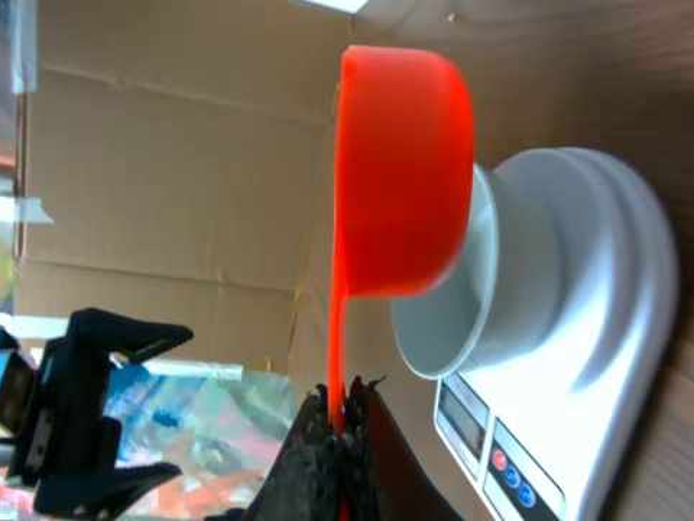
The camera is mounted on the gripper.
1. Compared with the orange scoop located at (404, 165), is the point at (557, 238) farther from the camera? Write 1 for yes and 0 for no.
1
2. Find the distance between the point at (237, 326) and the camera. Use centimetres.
Roughly 107.6 centimetres.
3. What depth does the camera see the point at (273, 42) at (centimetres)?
The point at (273, 42) sits about 92.5 centimetres away.
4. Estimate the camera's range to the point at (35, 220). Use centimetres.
About 91.5 centimetres from the camera.
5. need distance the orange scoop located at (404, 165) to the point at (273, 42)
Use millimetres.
Best guess: 936 millimetres.
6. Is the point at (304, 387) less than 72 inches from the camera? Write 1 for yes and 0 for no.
1
